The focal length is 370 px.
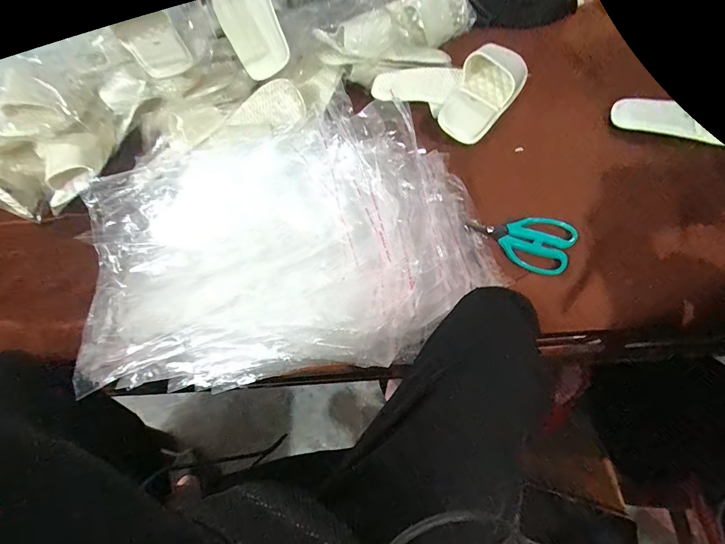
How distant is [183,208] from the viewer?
0.59m

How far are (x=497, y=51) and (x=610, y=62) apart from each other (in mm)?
251

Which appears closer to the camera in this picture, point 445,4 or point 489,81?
point 489,81

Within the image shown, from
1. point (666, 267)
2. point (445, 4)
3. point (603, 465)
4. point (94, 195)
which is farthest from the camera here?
point (445, 4)

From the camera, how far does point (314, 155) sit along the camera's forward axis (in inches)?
21.48

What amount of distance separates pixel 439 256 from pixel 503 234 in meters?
0.12

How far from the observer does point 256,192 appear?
0.56m

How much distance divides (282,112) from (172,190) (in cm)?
24.9

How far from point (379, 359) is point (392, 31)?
579mm

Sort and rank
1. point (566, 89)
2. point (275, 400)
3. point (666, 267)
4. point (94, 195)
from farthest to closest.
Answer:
point (275, 400) → point (566, 89) → point (94, 195) → point (666, 267)

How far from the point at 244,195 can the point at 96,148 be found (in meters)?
0.42

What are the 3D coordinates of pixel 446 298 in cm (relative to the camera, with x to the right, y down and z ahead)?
(9.5, 3.0, 42.0)

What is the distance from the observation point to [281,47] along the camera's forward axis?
2.348 feet

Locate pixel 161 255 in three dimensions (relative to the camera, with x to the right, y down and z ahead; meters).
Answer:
(-0.285, -0.023, 0.528)

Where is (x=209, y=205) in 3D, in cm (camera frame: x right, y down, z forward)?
(-24.8, -10.7, 60.2)

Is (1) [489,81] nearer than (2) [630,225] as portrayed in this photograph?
No

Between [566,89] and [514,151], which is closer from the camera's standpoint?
[514,151]

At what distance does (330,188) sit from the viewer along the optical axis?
53.1 centimetres

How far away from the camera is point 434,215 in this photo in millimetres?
489

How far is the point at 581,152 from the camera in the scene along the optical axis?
0.59m

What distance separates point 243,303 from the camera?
0.44 m

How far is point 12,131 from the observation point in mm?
670

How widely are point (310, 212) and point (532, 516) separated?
1.890 feet
